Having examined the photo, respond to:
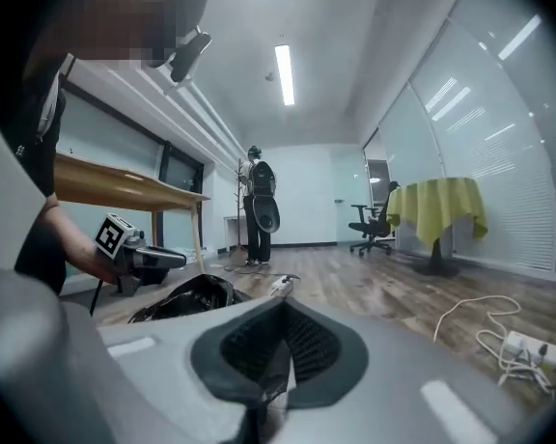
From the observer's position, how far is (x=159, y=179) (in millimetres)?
1760

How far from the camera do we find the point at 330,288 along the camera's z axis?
940 mm

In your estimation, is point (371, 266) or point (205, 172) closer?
point (371, 266)

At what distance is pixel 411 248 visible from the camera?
1706 mm

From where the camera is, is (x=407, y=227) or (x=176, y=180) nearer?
(x=407, y=227)

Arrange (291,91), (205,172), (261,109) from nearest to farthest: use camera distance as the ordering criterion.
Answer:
(291,91) < (205,172) < (261,109)

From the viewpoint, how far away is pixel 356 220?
3095 mm

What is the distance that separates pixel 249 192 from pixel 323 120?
3.391 metres

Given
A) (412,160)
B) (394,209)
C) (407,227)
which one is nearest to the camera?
(394,209)

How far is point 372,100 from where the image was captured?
7.269ft

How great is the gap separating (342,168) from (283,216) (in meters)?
1.865

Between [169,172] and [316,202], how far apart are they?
2.988 m

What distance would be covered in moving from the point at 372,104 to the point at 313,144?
1.669 metres

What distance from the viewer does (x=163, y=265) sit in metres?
0.246

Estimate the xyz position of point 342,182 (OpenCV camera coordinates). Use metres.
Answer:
(1.517, -0.938, 3.219)

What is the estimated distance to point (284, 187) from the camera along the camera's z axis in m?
3.465

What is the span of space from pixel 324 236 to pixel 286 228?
0.922 metres

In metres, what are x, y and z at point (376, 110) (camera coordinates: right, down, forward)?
(1.964, -2.274, 2.159)

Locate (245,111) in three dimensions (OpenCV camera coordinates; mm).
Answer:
(-846, -2827, 3192)

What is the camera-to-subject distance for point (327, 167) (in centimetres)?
331.5

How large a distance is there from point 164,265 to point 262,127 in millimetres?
4444

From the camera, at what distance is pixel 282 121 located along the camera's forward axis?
3591 millimetres

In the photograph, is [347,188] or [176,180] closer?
[176,180]
